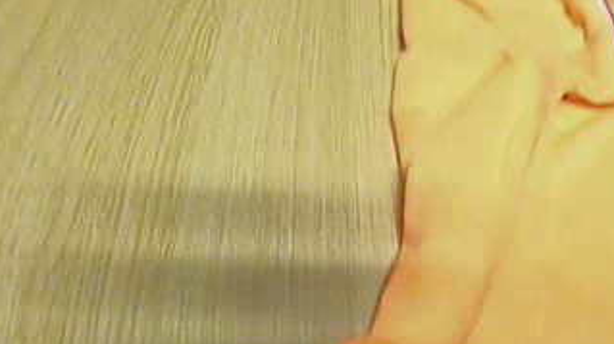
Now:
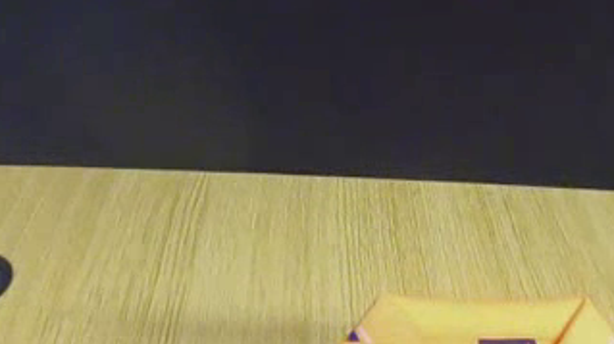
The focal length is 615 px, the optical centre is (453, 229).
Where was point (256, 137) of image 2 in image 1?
out of view
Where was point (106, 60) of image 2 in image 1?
out of view
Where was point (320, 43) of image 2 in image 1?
out of view
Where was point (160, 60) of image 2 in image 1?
out of view
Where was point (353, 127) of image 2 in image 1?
out of view
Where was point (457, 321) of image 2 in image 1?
out of view
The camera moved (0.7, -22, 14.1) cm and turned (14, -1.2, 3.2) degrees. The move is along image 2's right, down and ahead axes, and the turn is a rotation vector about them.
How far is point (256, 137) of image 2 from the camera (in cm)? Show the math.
Match in image 1: out of view, so can't triangulate
Depth ≈ 48.0 cm
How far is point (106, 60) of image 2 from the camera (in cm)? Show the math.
Match in image 1: out of view, so can't triangulate
Depth ≈ 41.5 cm
